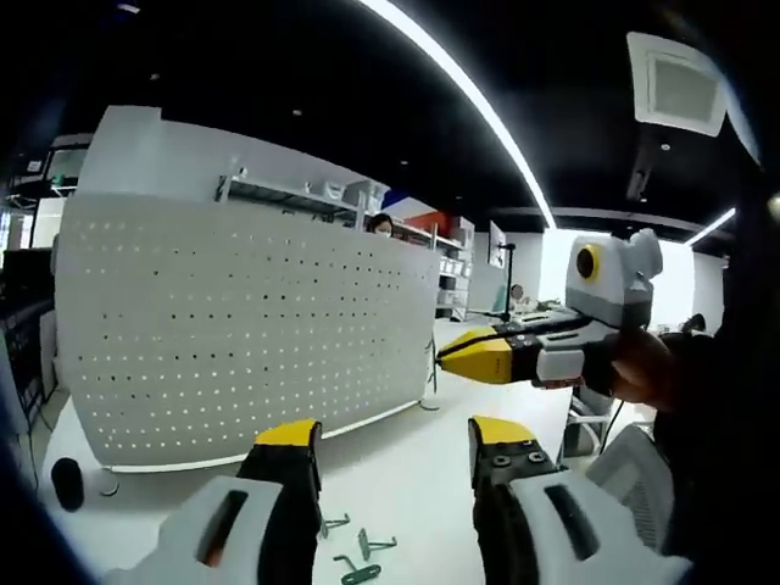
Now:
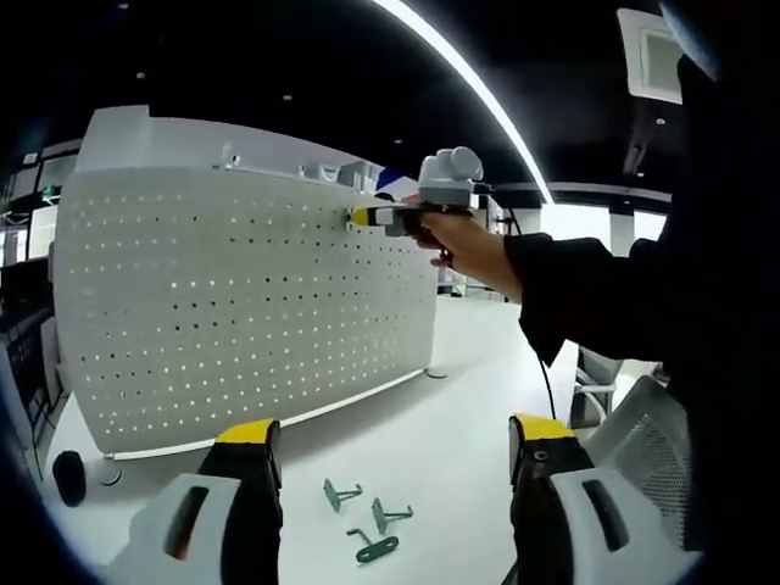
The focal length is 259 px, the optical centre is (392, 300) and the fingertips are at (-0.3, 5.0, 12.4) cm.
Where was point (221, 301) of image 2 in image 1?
[219, 314]
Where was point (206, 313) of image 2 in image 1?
[205, 325]
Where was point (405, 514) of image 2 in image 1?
[388, 544]
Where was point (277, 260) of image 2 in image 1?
[277, 277]
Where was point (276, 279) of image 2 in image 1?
[274, 296]
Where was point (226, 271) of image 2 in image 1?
[225, 286]
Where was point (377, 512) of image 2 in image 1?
[362, 541]
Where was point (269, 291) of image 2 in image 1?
[268, 308]
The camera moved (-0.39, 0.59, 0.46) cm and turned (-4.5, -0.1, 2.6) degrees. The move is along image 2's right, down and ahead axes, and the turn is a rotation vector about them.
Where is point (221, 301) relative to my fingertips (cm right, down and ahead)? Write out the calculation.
In image 1: (219, 314)
Lens distortion: too large to triangulate
Estimated depth: about 27.1 cm
Right of the camera: about -21.3 cm
Down from the camera: about 0.1 cm
Offset = (right, down, depth) - fingertips = (-21.3, 0.1, 27.1) - (-0.3, 5.0, 12.4) = (-21.0, -4.9, 14.7) cm
Between the fingers? no
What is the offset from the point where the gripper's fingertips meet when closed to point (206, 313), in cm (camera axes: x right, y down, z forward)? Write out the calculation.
In image 1: (205, 325)
Lens distortion: too large to triangulate
Estimated depth: about 25.7 cm
Right of the camera: about -22.8 cm
Down from the camera: about 1.6 cm
Offset = (right, down, depth) - fingertips = (-22.8, 1.6, 25.7) - (-0.3, 5.0, 12.4) = (-22.5, -3.4, 13.3) cm
Between the fingers? no
